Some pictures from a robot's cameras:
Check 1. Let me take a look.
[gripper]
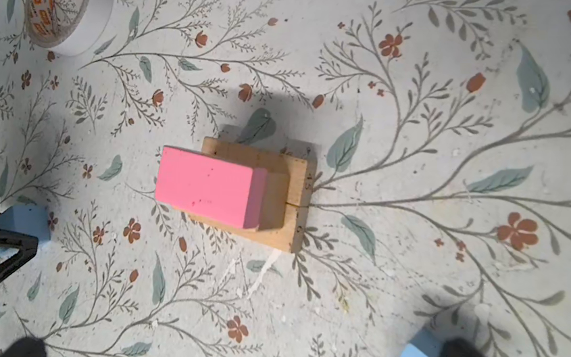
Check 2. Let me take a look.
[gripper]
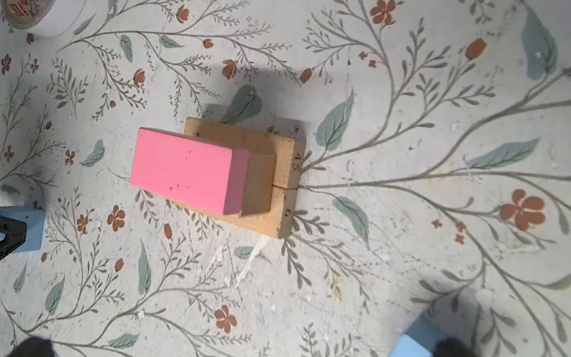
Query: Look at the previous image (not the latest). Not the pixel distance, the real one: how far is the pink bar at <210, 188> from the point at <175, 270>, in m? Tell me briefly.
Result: Estimated: 0.105 m.
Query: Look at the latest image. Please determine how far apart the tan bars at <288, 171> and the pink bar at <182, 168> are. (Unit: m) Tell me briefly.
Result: roughly 0.056 m
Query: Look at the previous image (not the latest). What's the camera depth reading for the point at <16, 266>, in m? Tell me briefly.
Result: Approximately 0.342 m.
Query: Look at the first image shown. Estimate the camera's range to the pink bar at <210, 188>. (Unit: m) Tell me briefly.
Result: Roughly 0.233 m from the viewpoint.
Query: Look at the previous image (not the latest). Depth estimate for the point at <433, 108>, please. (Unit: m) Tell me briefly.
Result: Estimated at 0.244 m.
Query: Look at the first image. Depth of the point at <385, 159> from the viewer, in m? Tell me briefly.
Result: Approximately 0.255 m.
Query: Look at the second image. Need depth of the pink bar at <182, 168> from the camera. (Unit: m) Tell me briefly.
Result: 0.215 m or so.
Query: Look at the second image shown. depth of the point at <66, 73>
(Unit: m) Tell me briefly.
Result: About 0.347 m.
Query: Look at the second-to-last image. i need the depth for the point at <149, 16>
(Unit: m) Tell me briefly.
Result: About 0.340 m from the camera.
